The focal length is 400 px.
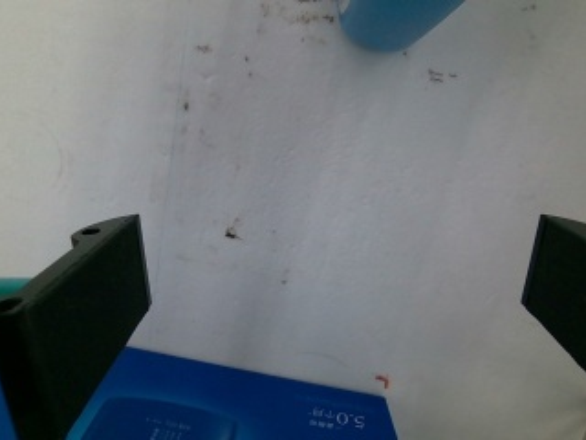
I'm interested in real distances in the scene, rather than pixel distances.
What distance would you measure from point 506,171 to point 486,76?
0.055 meters

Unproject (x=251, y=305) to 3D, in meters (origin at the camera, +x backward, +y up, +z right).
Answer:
(-0.245, -0.052, -0.025)

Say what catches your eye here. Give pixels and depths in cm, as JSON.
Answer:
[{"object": "blue box", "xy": [233, 413], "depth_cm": 21.2}]

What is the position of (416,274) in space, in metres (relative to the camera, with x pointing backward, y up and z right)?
(-0.240, -0.033, 0.075)

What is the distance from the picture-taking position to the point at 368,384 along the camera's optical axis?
0.256 metres

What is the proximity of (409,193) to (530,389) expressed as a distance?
0.516 feet

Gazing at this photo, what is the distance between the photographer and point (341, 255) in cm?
23.8

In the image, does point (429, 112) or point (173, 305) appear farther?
point (173, 305)

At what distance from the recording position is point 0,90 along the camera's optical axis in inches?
8.62

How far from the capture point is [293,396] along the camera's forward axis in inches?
9.34

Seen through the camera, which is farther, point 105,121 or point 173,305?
point 173,305

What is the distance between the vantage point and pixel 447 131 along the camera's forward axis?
0.221m

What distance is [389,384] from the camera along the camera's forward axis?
0.256 metres

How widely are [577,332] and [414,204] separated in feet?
0.500

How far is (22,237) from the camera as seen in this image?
0.777 ft

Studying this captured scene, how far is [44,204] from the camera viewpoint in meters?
0.232

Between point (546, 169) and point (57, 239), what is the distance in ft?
0.947
